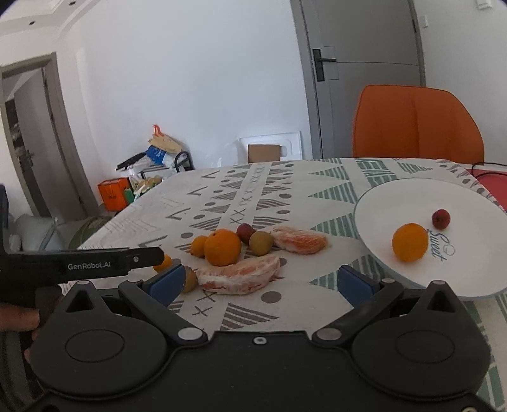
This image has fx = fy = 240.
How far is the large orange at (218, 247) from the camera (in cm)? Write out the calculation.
Actual span ≈ 3.9 cm
Endpoints: (204, 247), (241, 247)
Span in pixels = 241 - 204 = 37 px
Distance from the camera = focal length * actual span / span in pixels = 240 * 3.9 / 37 = 25.3 cm
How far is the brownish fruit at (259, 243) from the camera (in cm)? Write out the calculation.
Actual span ≈ 2.5 cm
Endpoints: (249, 240), (271, 247)
Span in pixels = sqrt((271 - 249)^2 + (247 - 240)^2) = 23 px
Distance from the camera = focal length * actual span / span in pixels = 240 * 2.5 / 23 = 26.1 cm
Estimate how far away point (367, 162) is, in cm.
43.4
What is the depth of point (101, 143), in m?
2.012
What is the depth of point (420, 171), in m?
0.352
